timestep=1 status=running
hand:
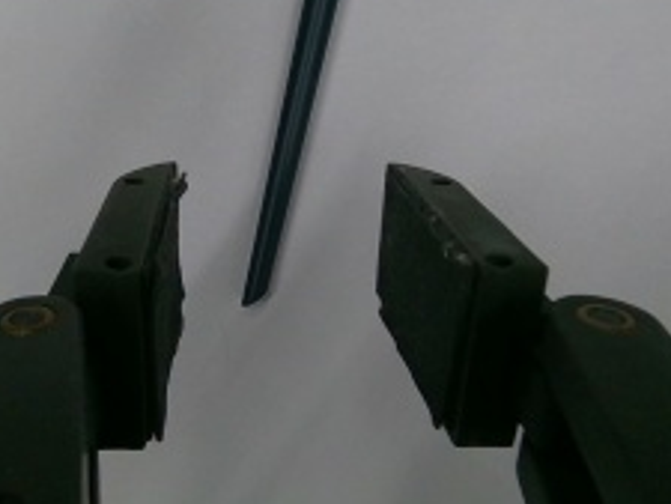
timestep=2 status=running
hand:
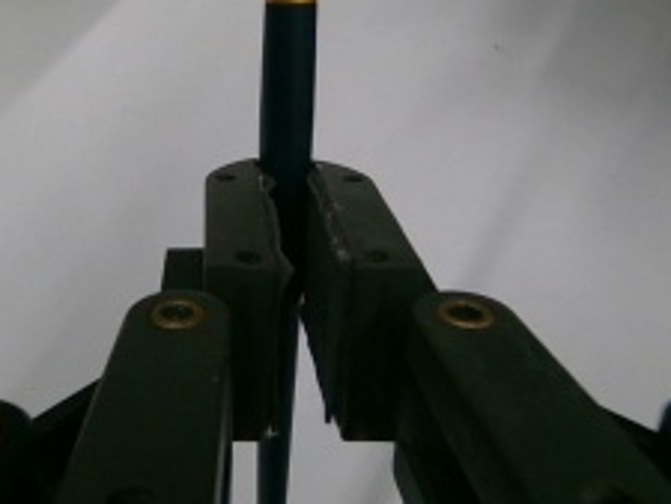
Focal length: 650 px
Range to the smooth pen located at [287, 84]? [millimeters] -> 88
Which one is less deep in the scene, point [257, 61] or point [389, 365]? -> point [389, 365]
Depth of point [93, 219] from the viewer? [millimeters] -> 207
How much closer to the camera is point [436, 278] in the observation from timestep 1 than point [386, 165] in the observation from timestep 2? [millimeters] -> 147
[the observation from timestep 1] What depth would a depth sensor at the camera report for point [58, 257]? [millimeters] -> 149
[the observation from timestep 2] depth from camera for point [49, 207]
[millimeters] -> 205
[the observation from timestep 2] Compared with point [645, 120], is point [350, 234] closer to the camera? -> yep
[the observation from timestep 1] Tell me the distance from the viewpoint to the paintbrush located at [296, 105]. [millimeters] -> 146
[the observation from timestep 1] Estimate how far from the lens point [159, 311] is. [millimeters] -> 82
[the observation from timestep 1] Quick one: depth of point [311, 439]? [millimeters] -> 156
